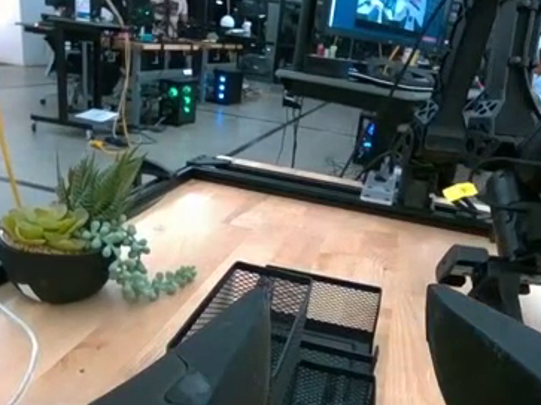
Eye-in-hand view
lens-to-spot at pixel (35,183) distance ... 299.8 cm.
lens-to-spot at pixel (245,218) distance ... 66.8 cm.
lens-to-spot at pixel (495,350) distance ... 7.2 cm.
lens-to-spot at pixel (78,204) distance ... 42.7 cm.
lens-to-spot at pixel (27,164) distance ... 329.6 cm.
lens-to-spot at pixel (498,195) distance ... 49.3 cm.
